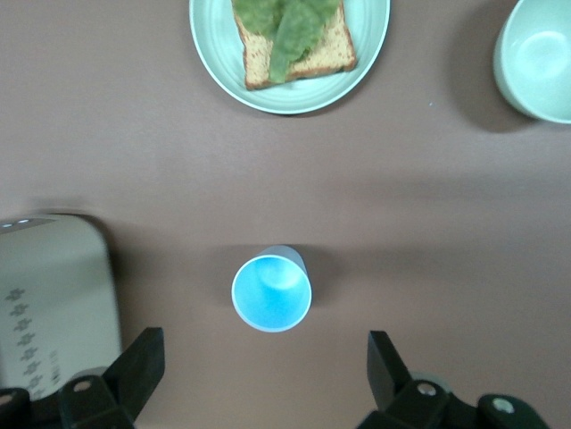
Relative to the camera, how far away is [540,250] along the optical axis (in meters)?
0.382

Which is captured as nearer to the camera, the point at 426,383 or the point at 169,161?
the point at 426,383

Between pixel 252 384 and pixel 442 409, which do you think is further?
pixel 252 384

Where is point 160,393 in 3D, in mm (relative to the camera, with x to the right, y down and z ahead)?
(-169, 231, 453)

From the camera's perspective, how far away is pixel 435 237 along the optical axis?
1.278 feet

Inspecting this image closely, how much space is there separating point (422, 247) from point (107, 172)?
1.239ft

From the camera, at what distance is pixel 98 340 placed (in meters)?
0.382

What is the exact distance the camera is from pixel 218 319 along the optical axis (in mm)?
429

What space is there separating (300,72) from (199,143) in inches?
5.37

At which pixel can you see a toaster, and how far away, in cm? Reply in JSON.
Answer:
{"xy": [53, 295], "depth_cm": 31.8}

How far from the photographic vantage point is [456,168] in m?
0.375

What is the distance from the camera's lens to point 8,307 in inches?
10.72

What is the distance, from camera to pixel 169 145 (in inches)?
15.63

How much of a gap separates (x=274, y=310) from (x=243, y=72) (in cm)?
25.5

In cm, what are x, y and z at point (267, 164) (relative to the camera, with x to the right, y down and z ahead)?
(-2.4, -6.1, 39.2)

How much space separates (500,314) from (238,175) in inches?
13.51

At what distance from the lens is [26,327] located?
0.288 metres

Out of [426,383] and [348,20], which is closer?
[426,383]
